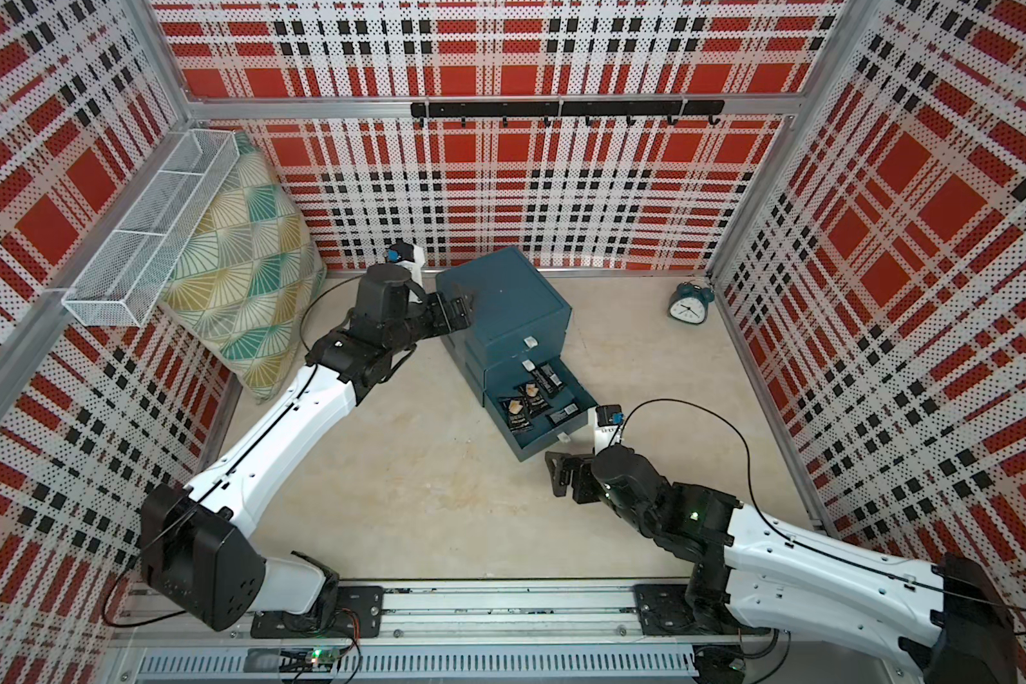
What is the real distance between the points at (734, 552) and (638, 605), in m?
0.30
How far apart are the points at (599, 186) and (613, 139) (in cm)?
12.6
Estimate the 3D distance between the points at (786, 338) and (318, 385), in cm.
97.5
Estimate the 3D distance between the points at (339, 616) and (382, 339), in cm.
48.3
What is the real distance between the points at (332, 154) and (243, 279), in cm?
34.4
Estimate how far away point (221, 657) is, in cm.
71.4
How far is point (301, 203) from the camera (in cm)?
112.9
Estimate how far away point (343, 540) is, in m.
0.83
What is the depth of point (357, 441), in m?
0.93
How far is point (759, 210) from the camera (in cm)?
108.8
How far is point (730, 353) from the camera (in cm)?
108.0
